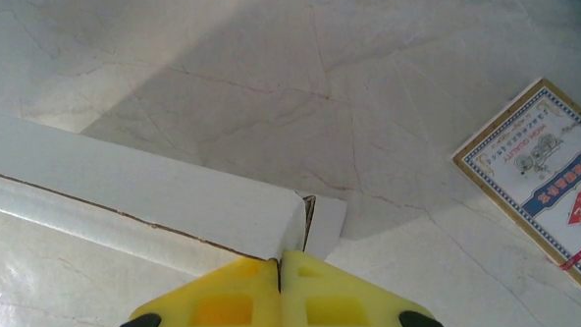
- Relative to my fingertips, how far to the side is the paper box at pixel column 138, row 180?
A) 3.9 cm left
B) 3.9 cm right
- A)
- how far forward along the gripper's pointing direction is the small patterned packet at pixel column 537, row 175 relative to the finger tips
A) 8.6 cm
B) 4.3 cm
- A)
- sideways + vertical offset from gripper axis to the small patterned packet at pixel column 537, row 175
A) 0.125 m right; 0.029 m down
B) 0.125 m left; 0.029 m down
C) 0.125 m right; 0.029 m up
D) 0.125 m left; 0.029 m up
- A)
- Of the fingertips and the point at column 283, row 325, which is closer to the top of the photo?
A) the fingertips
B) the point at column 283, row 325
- A)
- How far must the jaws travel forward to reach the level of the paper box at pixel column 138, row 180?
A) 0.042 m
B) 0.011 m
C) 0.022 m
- C)
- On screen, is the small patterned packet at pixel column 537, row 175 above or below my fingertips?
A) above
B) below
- A)
